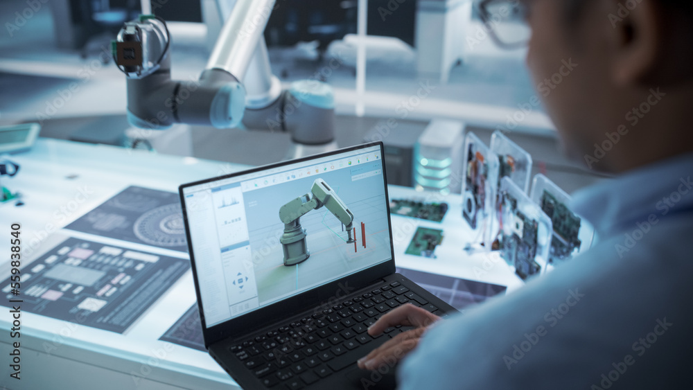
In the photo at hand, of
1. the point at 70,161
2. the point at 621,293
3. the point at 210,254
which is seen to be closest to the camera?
the point at 621,293

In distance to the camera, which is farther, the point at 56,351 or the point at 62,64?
the point at 62,64

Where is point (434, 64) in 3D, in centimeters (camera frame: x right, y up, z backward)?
(96, 142, -546)

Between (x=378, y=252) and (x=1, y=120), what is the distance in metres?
3.77

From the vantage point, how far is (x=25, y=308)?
114 cm

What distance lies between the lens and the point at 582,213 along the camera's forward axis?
1.46ft

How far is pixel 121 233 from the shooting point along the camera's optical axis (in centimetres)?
144

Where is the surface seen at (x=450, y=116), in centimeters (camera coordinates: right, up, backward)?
(103, 78, -496)

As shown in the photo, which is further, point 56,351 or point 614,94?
point 56,351

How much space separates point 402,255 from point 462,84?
178 inches

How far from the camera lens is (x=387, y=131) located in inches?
116

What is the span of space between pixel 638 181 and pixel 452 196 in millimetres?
1356

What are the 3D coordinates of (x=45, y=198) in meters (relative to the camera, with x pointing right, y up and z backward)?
(-0.99, -0.01, -1.64)

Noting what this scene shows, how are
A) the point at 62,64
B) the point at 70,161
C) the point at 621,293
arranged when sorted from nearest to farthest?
1. the point at 621,293
2. the point at 70,161
3. the point at 62,64

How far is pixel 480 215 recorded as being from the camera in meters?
1.46

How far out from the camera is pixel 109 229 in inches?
57.4

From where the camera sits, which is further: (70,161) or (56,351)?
(70,161)

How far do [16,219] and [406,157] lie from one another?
174 centimetres

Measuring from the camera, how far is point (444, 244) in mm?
1436

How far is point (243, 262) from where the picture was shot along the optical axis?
3.08ft

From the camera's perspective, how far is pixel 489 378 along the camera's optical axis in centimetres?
37

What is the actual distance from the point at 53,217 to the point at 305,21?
4.58 m

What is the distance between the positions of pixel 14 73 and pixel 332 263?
20.3ft
